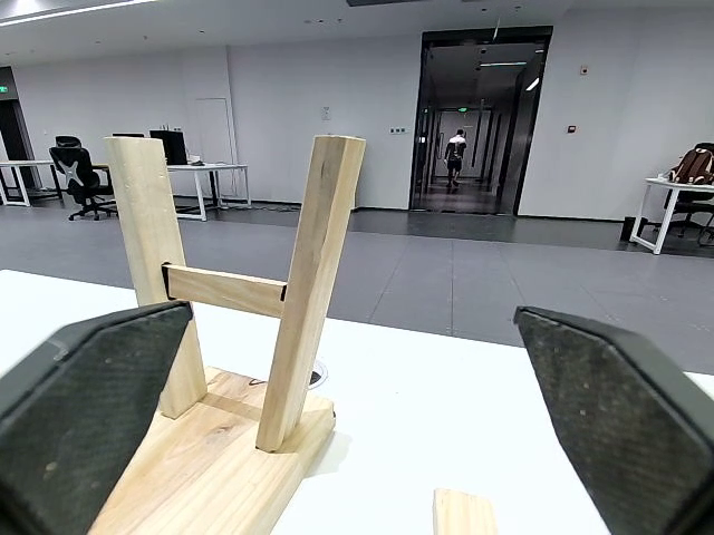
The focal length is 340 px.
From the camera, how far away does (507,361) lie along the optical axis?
1.317ft

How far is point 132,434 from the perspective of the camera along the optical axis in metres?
0.07

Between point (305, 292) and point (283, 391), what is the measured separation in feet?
0.25

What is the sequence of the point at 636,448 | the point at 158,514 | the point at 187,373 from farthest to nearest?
the point at 187,373 > the point at 158,514 > the point at 636,448

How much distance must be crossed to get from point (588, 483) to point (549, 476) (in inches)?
9.34

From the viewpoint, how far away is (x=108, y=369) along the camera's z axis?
6.4 centimetres

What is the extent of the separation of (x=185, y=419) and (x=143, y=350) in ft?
0.79

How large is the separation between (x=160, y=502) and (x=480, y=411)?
26.5 centimetres

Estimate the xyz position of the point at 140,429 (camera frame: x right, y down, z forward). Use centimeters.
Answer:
(-4.6, 3.0, 7.2)

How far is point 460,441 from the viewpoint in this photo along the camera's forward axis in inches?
11.24

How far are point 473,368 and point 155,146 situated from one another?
1.218 ft

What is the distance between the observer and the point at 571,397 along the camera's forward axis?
0.07 m

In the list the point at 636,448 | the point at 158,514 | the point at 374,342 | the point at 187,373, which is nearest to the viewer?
the point at 636,448

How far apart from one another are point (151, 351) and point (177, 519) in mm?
182

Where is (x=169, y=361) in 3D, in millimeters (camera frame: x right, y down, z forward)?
(-46, 18, 84)

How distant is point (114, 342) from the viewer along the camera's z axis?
6.5 centimetres

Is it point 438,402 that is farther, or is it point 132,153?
point 438,402

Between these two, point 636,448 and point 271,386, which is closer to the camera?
point 636,448

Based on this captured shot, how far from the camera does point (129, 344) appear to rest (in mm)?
69

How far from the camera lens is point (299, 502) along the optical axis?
23.1 cm

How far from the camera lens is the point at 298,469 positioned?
0.24 meters

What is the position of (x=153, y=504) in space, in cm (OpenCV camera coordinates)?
(-12.4, 13.3, 20.8)

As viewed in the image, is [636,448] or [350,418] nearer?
[636,448]
